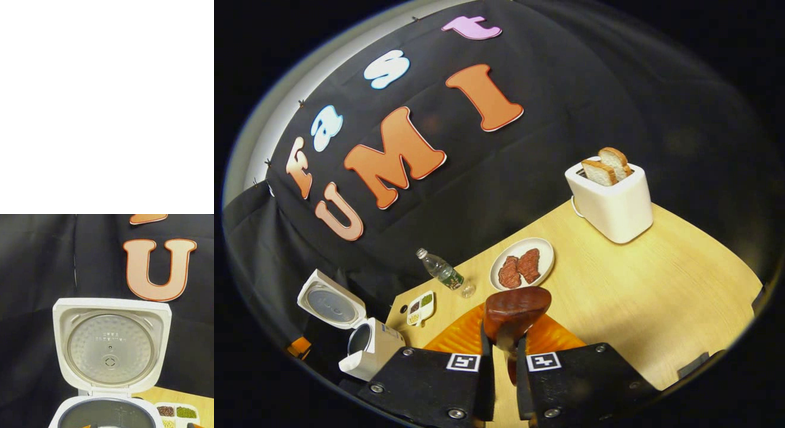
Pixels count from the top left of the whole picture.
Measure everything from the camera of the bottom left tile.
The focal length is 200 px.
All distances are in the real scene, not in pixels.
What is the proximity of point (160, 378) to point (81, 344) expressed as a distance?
0.57 metres

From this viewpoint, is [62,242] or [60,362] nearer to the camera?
[60,362]

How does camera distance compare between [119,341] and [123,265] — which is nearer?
[119,341]

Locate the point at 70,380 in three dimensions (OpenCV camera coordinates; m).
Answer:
(-0.093, 0.159, 0.448)

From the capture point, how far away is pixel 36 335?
849mm

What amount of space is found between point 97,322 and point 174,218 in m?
0.67

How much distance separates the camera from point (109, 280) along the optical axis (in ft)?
3.29

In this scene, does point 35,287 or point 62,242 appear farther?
point 62,242

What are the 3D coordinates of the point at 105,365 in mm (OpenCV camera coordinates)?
(-4, 112, 430)

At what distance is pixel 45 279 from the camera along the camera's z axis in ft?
2.84

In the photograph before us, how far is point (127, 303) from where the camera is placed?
38.2 cm

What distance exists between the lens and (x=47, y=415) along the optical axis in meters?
1.01

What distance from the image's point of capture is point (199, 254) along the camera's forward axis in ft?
2.20

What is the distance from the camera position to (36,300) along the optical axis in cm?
83.0

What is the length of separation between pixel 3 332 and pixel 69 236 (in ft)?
2.17

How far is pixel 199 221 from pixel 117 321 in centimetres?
63.2

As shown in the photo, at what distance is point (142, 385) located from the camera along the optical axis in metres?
0.43
